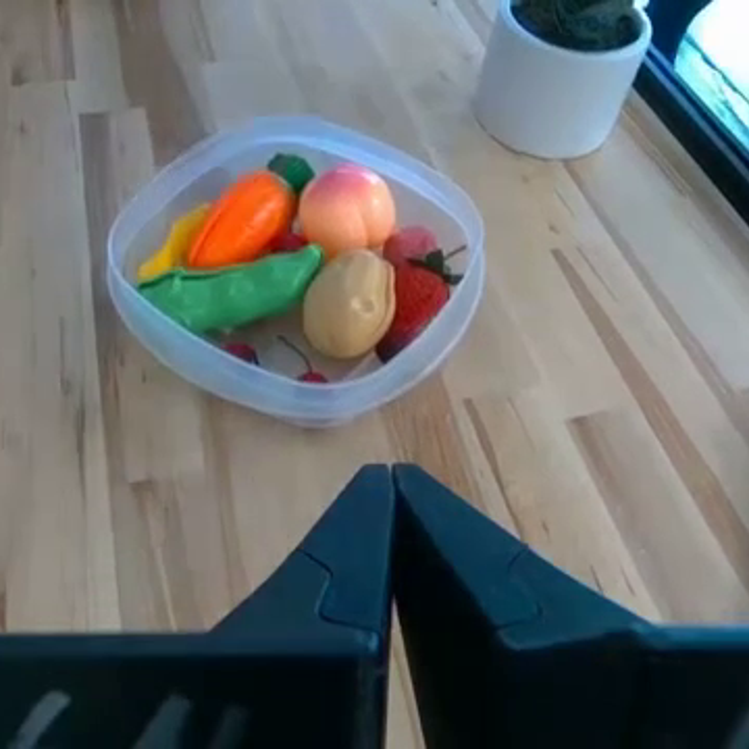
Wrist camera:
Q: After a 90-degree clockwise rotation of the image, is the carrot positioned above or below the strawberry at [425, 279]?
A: above
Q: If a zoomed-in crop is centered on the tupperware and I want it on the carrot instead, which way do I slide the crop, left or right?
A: left
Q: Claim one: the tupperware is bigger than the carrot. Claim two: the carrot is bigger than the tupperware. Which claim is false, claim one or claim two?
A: claim two
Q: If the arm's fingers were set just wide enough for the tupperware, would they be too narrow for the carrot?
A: no
